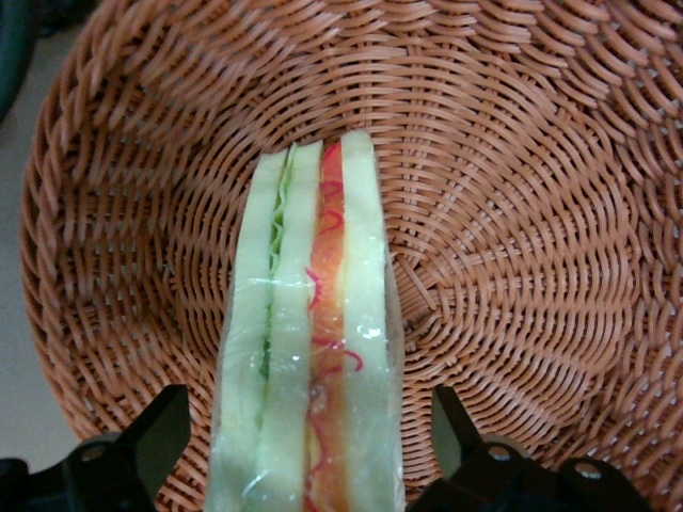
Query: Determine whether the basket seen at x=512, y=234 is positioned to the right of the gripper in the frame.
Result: yep
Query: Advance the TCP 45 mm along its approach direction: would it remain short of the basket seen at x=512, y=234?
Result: nope
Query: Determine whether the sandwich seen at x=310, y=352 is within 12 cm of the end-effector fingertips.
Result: yep
